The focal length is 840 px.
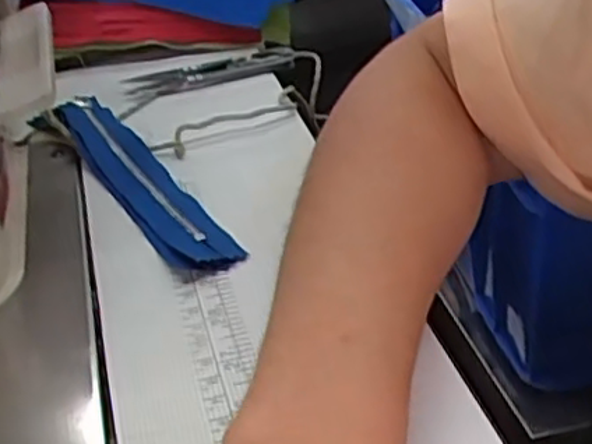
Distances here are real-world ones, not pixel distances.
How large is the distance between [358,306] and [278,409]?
4.4 centimetres

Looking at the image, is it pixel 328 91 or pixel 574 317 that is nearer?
pixel 574 317

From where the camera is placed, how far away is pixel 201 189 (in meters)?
0.40

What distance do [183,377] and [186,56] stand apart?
27.2 centimetres

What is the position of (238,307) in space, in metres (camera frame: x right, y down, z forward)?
(-0.023, 0.034, 0.329)

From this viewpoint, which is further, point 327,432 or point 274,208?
point 274,208

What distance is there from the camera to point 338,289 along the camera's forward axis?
259 millimetres

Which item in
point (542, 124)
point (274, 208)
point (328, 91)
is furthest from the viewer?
point (328, 91)

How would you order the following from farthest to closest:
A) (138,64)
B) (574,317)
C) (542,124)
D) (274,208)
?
1. (574,317)
2. (138,64)
3. (274,208)
4. (542,124)

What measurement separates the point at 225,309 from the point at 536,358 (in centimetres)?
33.8

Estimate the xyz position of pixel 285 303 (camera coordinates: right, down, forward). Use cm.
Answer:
(-0.3, 2.5, 26.2)

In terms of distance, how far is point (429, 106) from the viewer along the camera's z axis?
0.32 m

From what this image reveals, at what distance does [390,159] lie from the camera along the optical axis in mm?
303

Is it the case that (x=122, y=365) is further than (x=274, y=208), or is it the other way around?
(x=274, y=208)

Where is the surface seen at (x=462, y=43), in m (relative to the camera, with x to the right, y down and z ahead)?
(0.061, -0.066, 0.307)

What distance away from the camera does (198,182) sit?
406 millimetres

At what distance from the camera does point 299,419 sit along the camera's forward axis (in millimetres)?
225

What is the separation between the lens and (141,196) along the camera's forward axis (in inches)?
15.70

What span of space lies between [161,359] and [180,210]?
95mm

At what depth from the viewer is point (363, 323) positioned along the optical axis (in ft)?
0.82

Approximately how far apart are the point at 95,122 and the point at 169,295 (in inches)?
5.95

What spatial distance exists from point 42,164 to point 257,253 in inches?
5.83

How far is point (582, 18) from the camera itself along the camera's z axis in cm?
28.4
